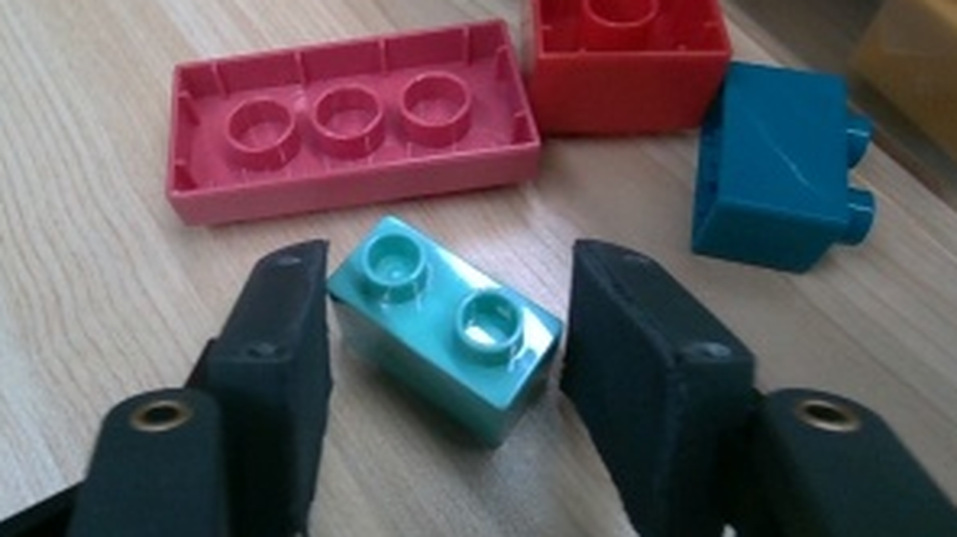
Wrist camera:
Question: Scanning this photo from top to bottom, which of the dark teal brick at (x=764, y=166) or the red square brick at (x=622, y=33) do you reach last?
Answer: the dark teal brick

Question: An arrow in the image starts at the long pink-red plate brick at (x=350, y=124) and ends at the dark teal brick at (x=764, y=166). Ignoring vertical movement, which way does it point, right or left?
Answer: right

Question: Would shoving the dark teal brick at (x=764, y=166) leftward bring it closer to the middle of the picture?
Answer: yes

Question: If the red square brick at (x=622, y=33) were nudged slightly to the left from the camera's view, would the red square brick at (x=622, y=33) and the small turquoise two-stud brick at (x=447, y=321) end up closer together or further apart?
Answer: closer together

Question: Treating the image as a 2D array with row 0 at the bottom, is the small turquoise two-stud brick at (x=447, y=321) in a lower-numbered row than the long pink-red plate brick at (x=350, y=124)?
Answer: yes

Question: When passing the small turquoise two-stud brick at (x=447, y=321) over to the red square brick at (x=622, y=33), does the object travel leftward in the photo?
Answer: no

